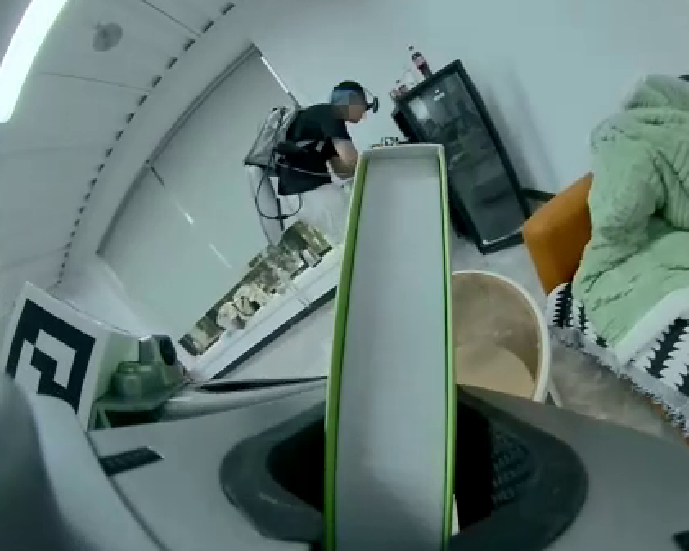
How far from the camera would you say the spot at (x=295, y=162) is?
Answer:
The spot at (x=295, y=162) has a depth from the camera of 1.20 meters.
How far from the camera would you say the spot at (x=256, y=360) is?
Answer:
The spot at (x=256, y=360) has a depth from the camera of 2.86 meters.
How far from the camera would you say the spot at (x=318, y=350) is?
Answer:
The spot at (x=318, y=350) has a depth from the camera of 2.06 meters.
How far from the camera would you say the spot at (x=539, y=92) is?
Answer:
The spot at (x=539, y=92) has a depth from the camera of 0.75 meters.
How far from the camera would you say the spot at (x=457, y=133) is?
Answer:
The spot at (x=457, y=133) has a depth from the camera of 1.06 meters.
How far from the camera would you say the spot at (x=473, y=255) is?
Answer:
The spot at (x=473, y=255) has a depth from the camera of 1.44 meters.
Compute the norm of the vector from the spot at (x=457, y=133) to the spot at (x=256, y=360).
Answer:
A string stretched from the spot at (x=457, y=133) to the spot at (x=256, y=360) would measure 2.96 meters.
